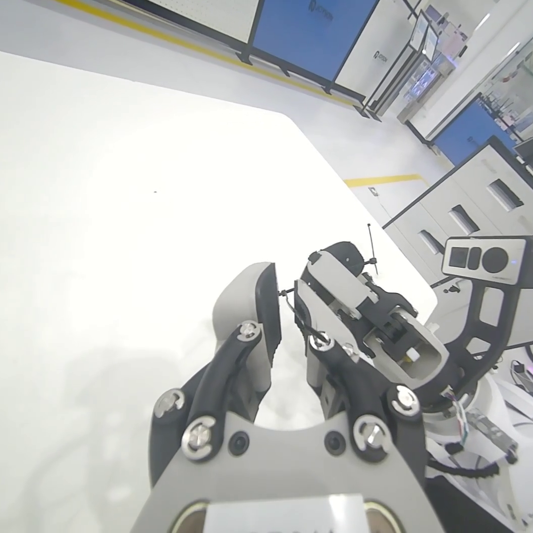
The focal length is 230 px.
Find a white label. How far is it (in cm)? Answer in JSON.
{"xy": [341, 513], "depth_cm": 4.7}
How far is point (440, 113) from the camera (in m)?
3.131
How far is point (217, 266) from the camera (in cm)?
26.6
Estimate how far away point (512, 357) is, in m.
2.029
